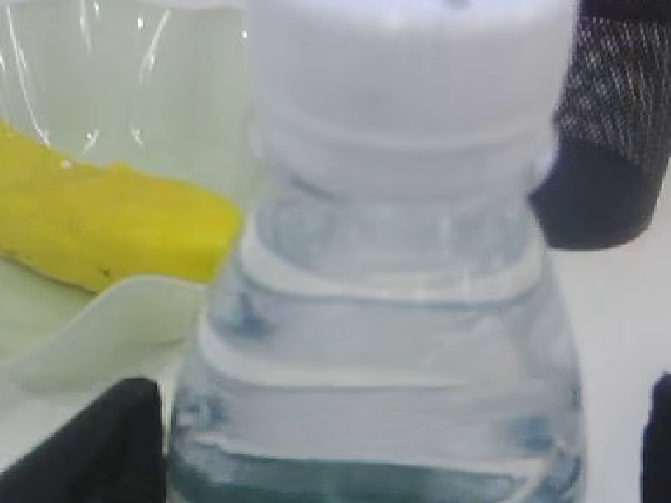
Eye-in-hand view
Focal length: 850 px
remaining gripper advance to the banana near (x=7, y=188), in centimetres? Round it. I'd say 17cm.
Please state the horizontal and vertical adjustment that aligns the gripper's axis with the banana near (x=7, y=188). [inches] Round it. Go 5in to the left and 1in down.
